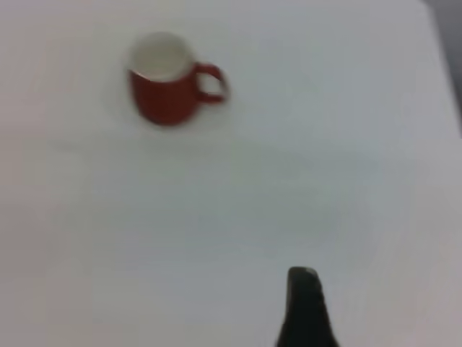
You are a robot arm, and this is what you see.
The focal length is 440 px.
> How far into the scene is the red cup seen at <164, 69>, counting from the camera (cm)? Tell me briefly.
Close to 50.8 cm.
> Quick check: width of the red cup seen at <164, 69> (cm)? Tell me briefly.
Close to 8.5 cm.
